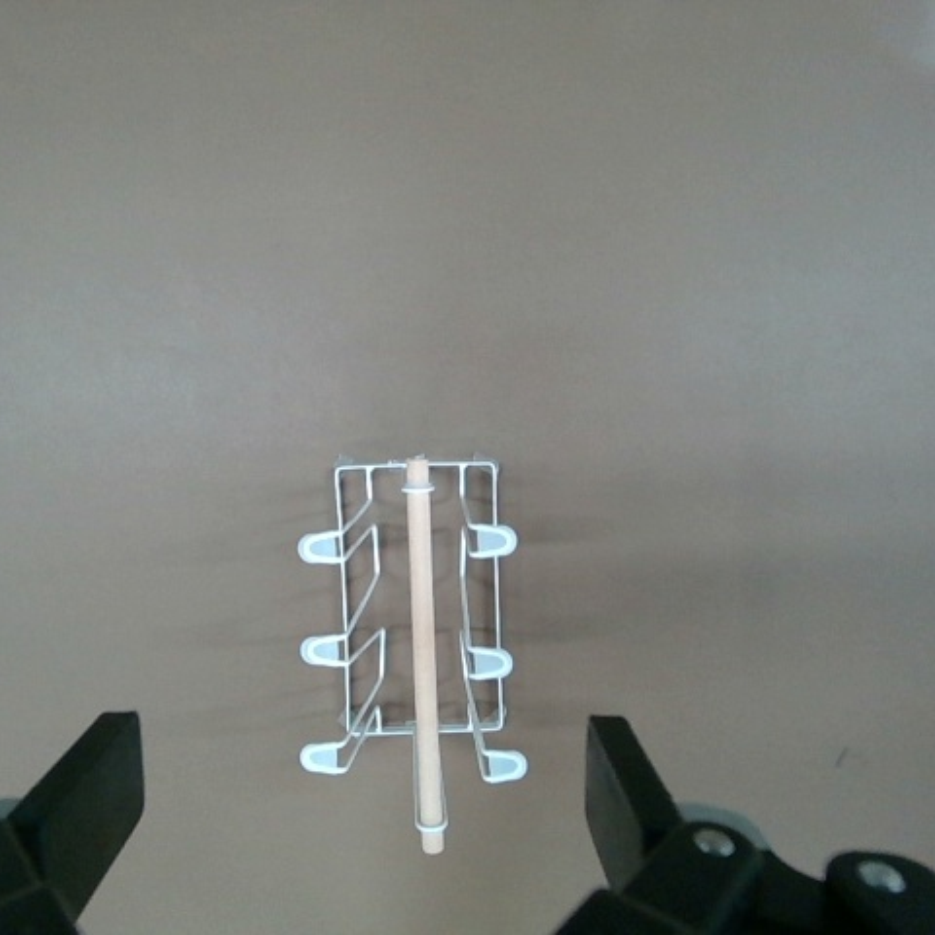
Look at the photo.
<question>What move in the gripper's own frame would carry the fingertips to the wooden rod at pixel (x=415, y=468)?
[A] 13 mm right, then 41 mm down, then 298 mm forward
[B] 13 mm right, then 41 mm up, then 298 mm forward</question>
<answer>[B]</answer>
